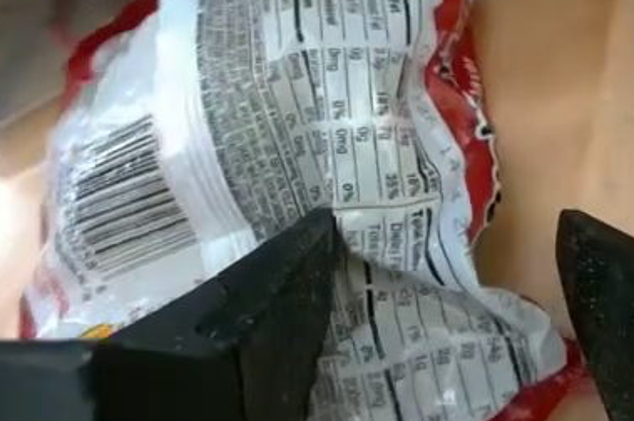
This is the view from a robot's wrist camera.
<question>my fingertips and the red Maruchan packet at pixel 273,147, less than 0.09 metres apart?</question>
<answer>yes</answer>
